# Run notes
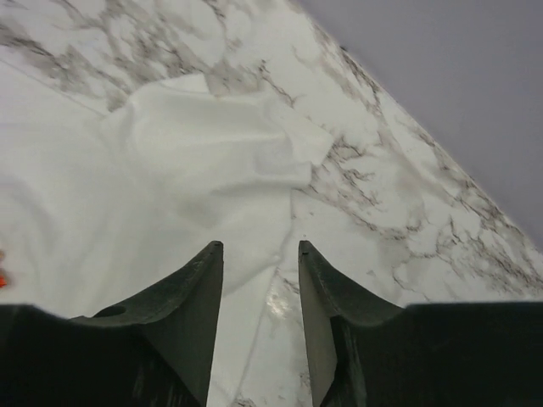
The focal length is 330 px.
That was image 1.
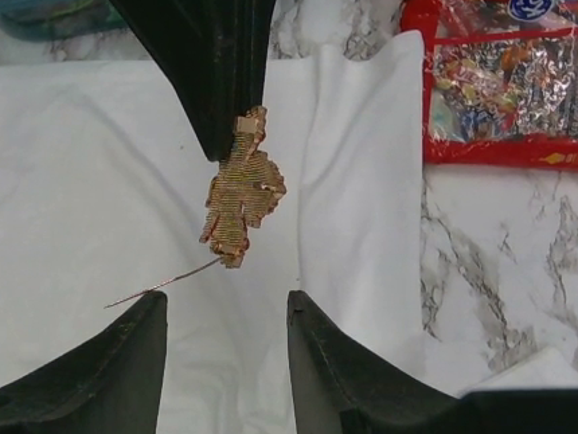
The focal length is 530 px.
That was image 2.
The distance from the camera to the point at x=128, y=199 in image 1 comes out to 31cm.
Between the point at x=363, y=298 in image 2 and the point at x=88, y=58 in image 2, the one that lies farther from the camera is the point at x=88, y=58 in image 2.
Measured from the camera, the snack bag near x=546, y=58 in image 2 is 44cm away.
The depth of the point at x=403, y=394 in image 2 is 8cm.
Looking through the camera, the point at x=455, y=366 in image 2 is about 41cm away.
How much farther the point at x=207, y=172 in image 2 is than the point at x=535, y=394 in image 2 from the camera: 42cm.
